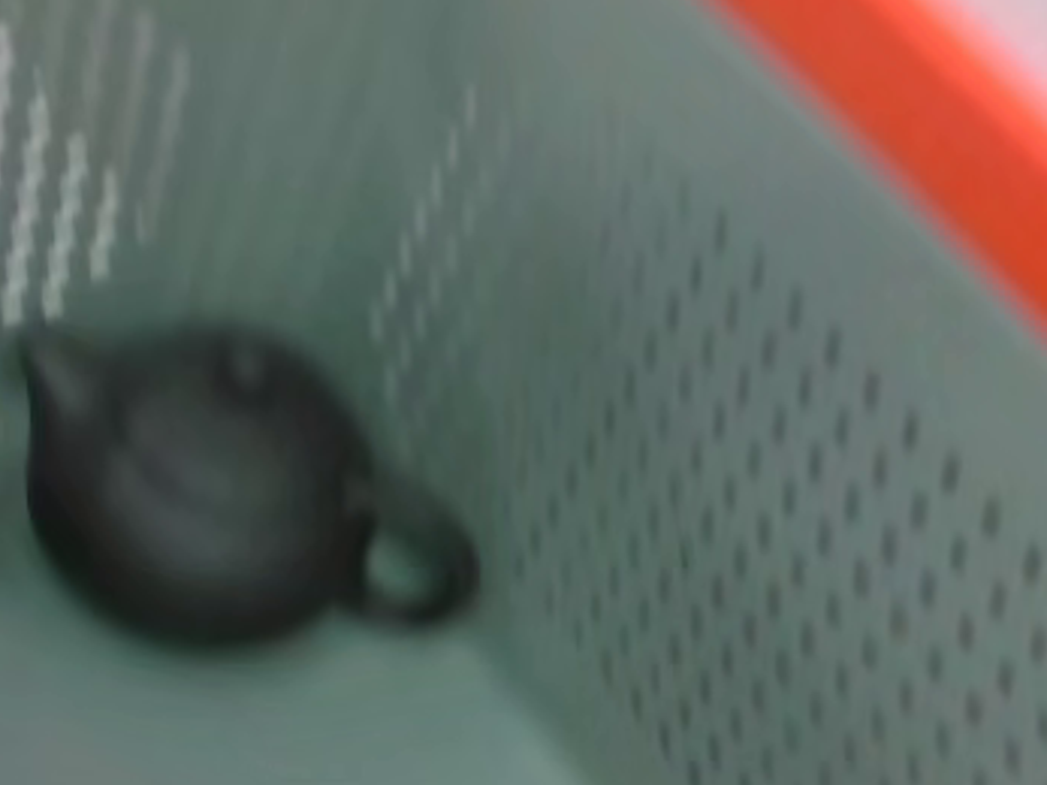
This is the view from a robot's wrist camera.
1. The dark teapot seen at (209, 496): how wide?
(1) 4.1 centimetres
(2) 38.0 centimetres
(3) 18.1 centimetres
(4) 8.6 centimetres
4
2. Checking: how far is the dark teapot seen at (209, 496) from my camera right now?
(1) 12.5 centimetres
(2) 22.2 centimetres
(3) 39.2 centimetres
3
